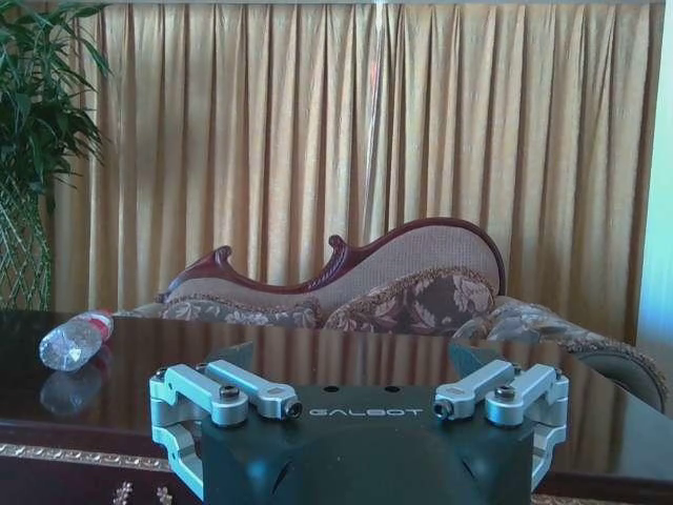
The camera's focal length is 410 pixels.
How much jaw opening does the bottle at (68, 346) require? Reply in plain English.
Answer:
The real width of the bottle at (68, 346) is roughly 6cm.
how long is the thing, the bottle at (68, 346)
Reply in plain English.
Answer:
The real-world length of the bottle at (68, 346) comes to approximately 12cm.
